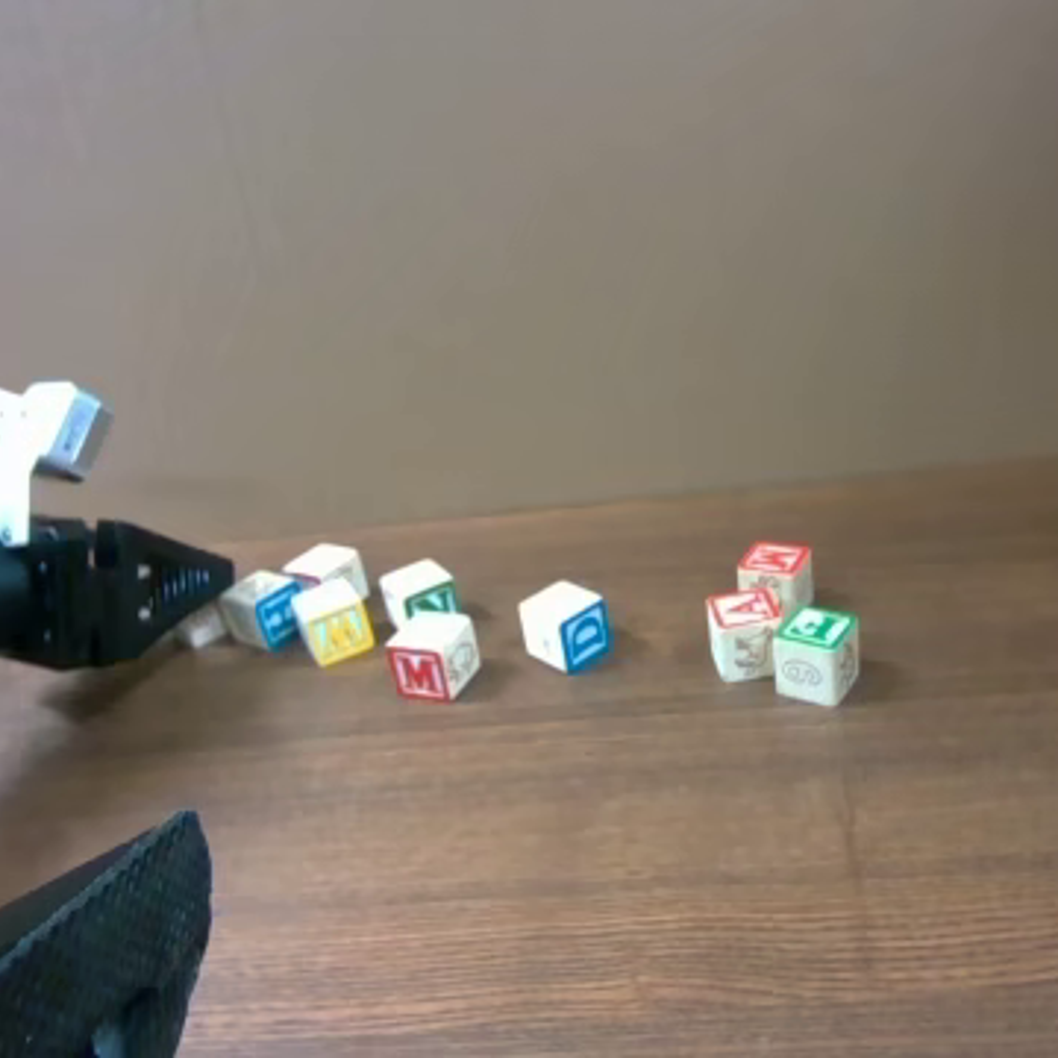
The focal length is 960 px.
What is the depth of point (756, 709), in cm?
42.3
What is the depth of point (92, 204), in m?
0.554
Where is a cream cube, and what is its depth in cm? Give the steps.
Location: (433, 656)
Endpoints: (389, 656), (477, 656)
Span in the image = 477 - 389 = 88 px
Actual span ≈ 4.1 cm
Depth = focal length × actual span / span in the image = 960 × 4.1 / 88 = 44.7 cm
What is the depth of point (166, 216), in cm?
55.9
